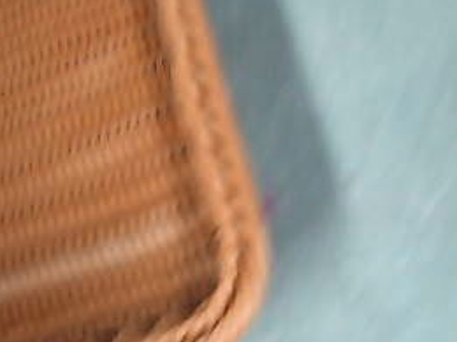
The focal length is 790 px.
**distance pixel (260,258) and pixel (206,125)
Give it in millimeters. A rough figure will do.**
55

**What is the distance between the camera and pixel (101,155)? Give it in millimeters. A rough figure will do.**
366

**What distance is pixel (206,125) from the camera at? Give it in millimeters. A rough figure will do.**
286

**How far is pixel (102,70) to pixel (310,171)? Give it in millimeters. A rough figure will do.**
117

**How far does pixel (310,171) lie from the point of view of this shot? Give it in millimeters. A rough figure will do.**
330

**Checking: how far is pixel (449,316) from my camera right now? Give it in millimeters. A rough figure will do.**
288

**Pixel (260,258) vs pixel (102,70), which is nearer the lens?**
pixel (260,258)

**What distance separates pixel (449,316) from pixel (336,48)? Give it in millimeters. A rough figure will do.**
126

